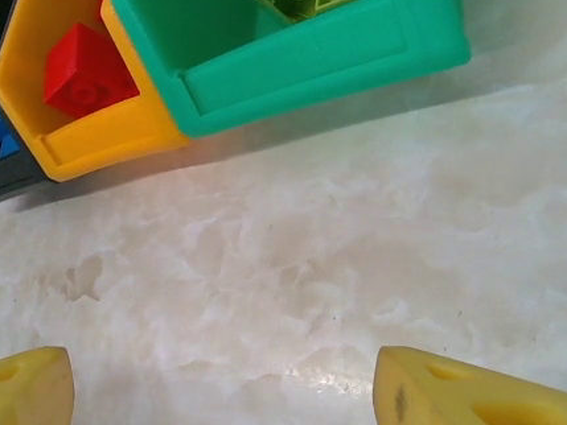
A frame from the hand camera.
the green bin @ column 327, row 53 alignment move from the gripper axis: 3.6cm to the right, then 3.4cm up
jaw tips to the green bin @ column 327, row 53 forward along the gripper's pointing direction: 10.7cm
